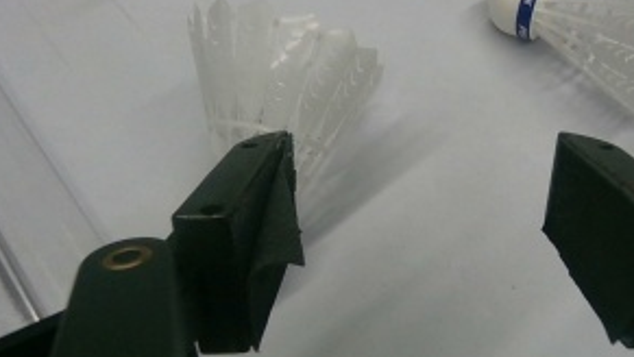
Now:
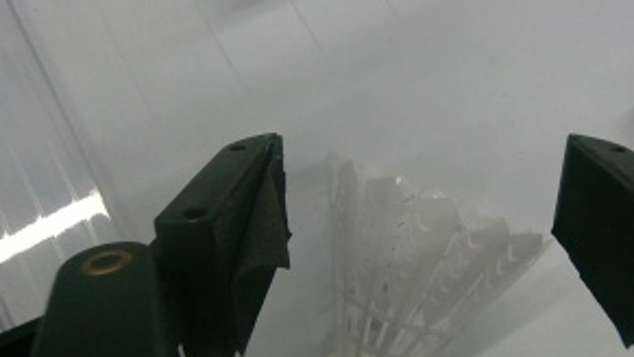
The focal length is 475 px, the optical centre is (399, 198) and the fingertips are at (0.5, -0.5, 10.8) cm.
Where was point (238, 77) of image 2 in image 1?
[136, 26]
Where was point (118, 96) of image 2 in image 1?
[34, 52]
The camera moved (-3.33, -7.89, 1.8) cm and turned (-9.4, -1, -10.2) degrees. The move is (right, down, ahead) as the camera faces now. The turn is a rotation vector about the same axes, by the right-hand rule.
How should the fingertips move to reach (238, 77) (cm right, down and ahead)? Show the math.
Same point in image 1: (136, 26)
Lens distortion: small
Without the rotation = (136, 26) rotated by (9.4, 1, 10.2) degrees = (169, -114)
Disparity in y = -114 − 77 = -191 px
Pixels from centre = -114 − 198 = -312 px
Depth = (focal length × move down − pixels from centre × move ahead) ÷ disparity = (475 × (-7.89) − (-312) × 1.8) ÷ (-191) = (-3747.75 − (-561.6)) ÷ (-191) = -3186.15 ÷ (-191) = 16.7 cm
Right of the camera = (x − centre x) × depth ÷ focal length = (238 − 399) × 16.7 ÷ 475 = -5.7 cm
Down from the camera = (y − centre y) × depth ÷ focal length = (77 − 198) × 16.7 ÷ 475 = -4.3 cm
From the fingertips = (right, down, depth) − fingertips = (-5.7, -4.3, 16.7) − (0.5, -0.5, 10.8) = (-6.2, -3.8, 5.9) cm
Would the fingertips close on that exact spot? no
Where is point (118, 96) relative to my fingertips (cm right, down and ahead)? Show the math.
Same point in image 1: (34, 52)
Lens distortion: small
Without the rotation = (34, 52) rotated by (9.4, 1, 10.2) degrees = (59, -104)
Disparity in y = -104 − 96 = -200 px
Pixels from centre = -104 − 198 = -302 px
Depth = (focal length × move down − pixels from centre × move ahead) ÷ disparity = (475 × (-7.89) − (-302) × 1.8) ÷ (-200) = (-3747.75 − (-543.6)) ÷ (-200) = -3204.15 ÷ (-200) = 16.0 cm
Right of the camera = (x − centre x) × depth ÷ focal length = (118 − 399) × 16.0 ÷ 475 = -9.5 cm
Down from the camera = (y − centre y) × depth ÷ focal length = (96 − 198) × 16.0 ÷ 475 = -3.4 cm
From the fingertips = (right, down, depth) − fingertips = (-9.5, -3.4, 16.0) − (0.5, -0.5, 10.8) = (-10.0, -2.9, 5.2) cm
Would the fingertips close on that exact spot? no
